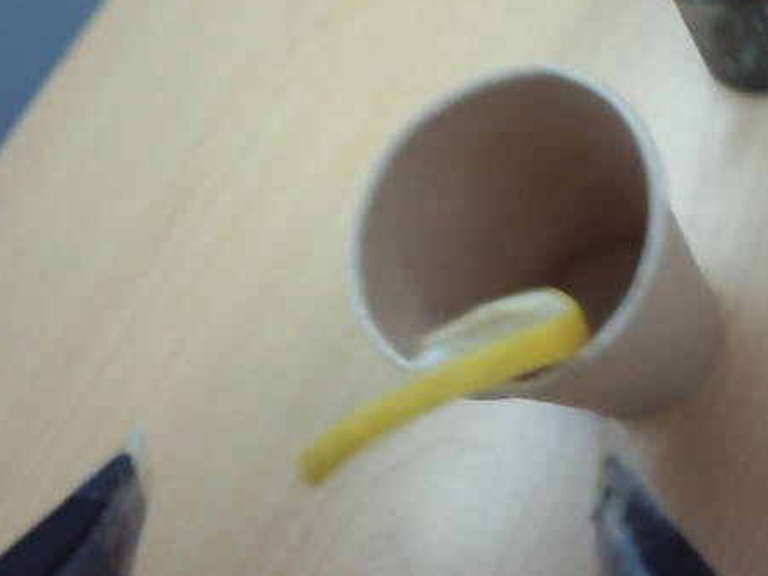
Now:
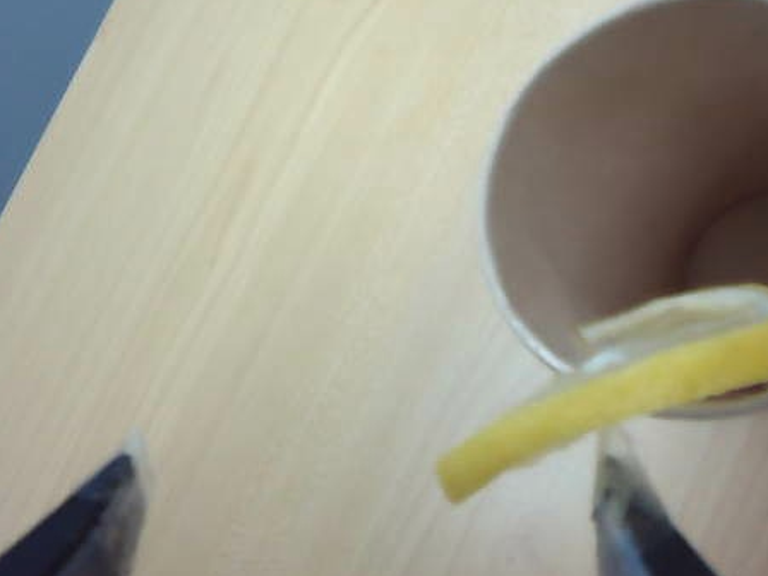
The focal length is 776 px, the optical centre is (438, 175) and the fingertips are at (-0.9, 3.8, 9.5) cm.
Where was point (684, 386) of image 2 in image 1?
[486, 373]
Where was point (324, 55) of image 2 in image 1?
[271, 96]
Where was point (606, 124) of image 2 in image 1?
[466, 176]
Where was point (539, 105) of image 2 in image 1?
[408, 155]
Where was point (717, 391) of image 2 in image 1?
[509, 376]
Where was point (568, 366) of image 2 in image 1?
[408, 363]
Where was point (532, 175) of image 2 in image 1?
[401, 213]
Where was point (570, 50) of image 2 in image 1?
[435, 112]
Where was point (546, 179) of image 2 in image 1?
[413, 217]
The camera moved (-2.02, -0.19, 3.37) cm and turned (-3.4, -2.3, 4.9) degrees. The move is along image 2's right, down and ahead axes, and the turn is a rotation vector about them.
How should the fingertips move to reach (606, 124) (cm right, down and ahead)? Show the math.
In image 1: (466, 176)
Lens distortion: small
Corrected for the turn = (466, 176) rotated by (3.4, 2.3, -4.9) degrees = (495, 126)
Parallax in x = 495 - 606 = -111 px
Pixels from centre = 495 - 438 = 57 px
Depth = (focal length * move right - pixels from centre * move ahead) / parallax = (776 * (-2.02) - 57 * 3.37) / (-111) = (-1567.52 - 192.09) / (-111) = -1759.61 / (-111) = 15.9 cm
Right of the camera = (x - centre x) * depth / focal length = (606 - 438) * 15.9 / 776 = 3.4 cm
Down from the camera = (y - centre y) * depth / focal length = (124 - 175) * 15.9 / 776 = -1.0 cm
From the fingertips = (right, down, depth) - fingertips = (3.4, -1.0, 15.9) - (-0.9, 3.8, 9.5) = (4.3, -4.8, 6.4) cm
Is that point where the fingertips would close? no
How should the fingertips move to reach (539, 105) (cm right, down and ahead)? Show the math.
In image 1: (408, 155)
Lens distortion: small
Corrected for the turn = (408, 155) rotated by (3.4, 2.3, -4.9) degrees = (436, 110)
Parallax in x = 436 - 539 = -103 px
Pixels from centre = 436 - 438 = -2 px
Depth = (focal length * move right - pixels from centre * move ahead) / parallax = (776 * (-2.02) - (-2) * 3.37) / (-103) = (-1567.52 - (-6.74)) / (-103) = -1560.78 / (-103) = 15.2 cm
Right of the camera = (x - centre x) * depth / focal length = (539 - 438) * 15.2 / 776 = 2.0 cm
Down from the camera = (y - centre y) * depth / focal length = (105 - 175) * 15.2 / 776 = -1.4 cm
From the fingertips = (right, down, depth) - fingertips = (2.0, -1.4, 15.2) - (-0.9, 3.8, 9.5) = (2.9, -5.2, 5.7) cm
Is that point where the fingertips would close? no
